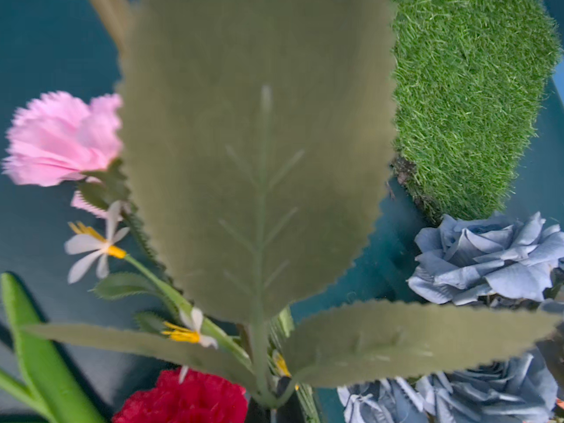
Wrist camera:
* **the point at (x=460, y=390) depth estimate:** 0.182 m.
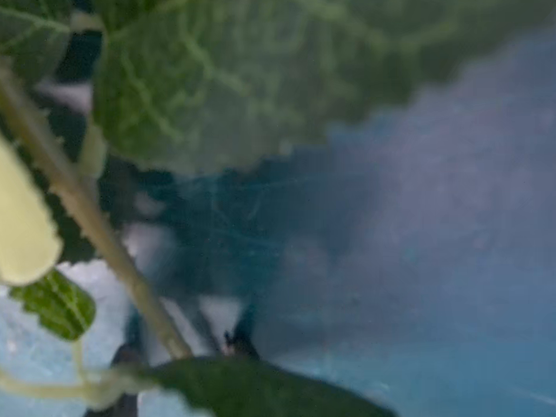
* **the point at (x=478, y=396) depth estimate:** 0.119 m.
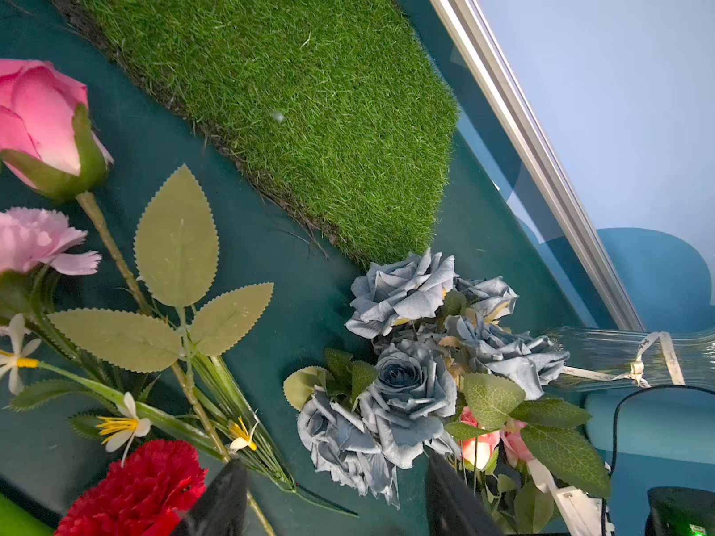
* **the point at (x=153, y=279) depth estimate:** 0.151 m.
